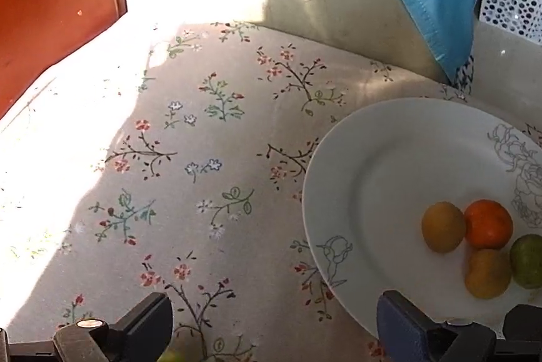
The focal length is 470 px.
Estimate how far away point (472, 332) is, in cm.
9.8
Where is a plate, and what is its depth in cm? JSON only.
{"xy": [394, 158], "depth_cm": 31.2}
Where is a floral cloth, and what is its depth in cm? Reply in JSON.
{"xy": [151, 164], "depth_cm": 30.6}
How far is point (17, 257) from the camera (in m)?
0.254
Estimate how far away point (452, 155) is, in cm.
31.8
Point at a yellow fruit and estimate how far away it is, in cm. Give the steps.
Location: (443, 223)
Edges: (443, 202), (443, 253)
Apparent span = 253 - 202 = 51 px
True span ~ 3.0 cm
Depth = focal length * true span / apparent span = 470 * 3.0 / 51 = 27.6 cm
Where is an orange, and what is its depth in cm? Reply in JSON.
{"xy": [488, 220], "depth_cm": 25.7}
